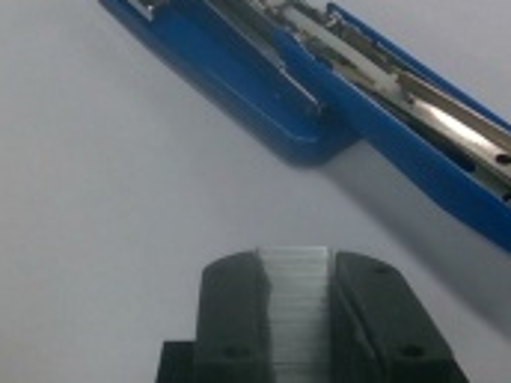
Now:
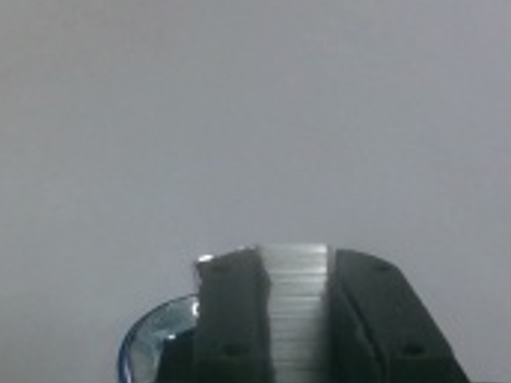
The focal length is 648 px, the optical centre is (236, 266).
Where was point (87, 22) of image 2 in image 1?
out of view
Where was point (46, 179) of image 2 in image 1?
out of view
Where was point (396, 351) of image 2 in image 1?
on the gripper
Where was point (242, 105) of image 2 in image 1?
out of view
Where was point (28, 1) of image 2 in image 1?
out of view
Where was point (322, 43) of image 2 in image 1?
out of view
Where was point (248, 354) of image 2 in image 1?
on the gripper
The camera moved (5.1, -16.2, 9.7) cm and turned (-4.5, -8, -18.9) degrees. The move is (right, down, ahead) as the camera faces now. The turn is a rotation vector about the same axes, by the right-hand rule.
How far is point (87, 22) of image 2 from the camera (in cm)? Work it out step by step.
In image 1: out of view, so can't triangulate
Estimated depth ≈ 21.7 cm
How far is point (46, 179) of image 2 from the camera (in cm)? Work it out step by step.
In image 1: out of view, so can't triangulate
Estimated depth ≈ 18.8 cm
